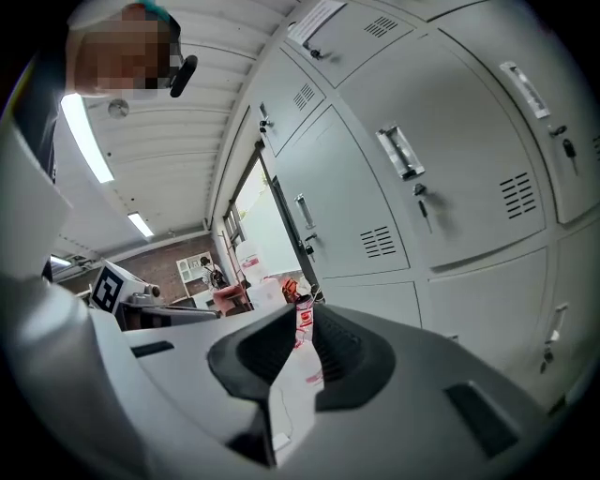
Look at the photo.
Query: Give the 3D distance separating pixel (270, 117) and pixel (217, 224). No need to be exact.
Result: 403 cm
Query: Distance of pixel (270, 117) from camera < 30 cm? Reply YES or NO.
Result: NO
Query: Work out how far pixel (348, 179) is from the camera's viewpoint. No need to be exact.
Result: 31 cm
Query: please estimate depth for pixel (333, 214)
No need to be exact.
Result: 36 cm
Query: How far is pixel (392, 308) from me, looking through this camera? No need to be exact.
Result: 29 cm
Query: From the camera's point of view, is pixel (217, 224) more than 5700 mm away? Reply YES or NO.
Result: NO
